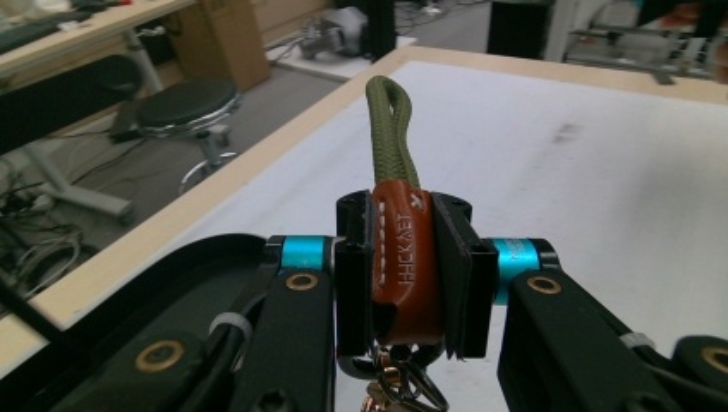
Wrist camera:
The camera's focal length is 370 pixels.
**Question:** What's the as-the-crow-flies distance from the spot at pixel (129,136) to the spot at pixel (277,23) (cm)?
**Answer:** 149.1

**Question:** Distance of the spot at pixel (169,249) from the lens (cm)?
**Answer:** 37.4

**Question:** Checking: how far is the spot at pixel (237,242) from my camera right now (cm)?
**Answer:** 33.4

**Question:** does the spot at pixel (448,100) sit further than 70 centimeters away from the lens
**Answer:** Nope

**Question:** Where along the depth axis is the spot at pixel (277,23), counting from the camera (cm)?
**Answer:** 284.5

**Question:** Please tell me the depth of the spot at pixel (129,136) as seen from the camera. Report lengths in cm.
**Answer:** 193.5

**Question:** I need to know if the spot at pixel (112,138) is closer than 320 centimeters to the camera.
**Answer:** Yep

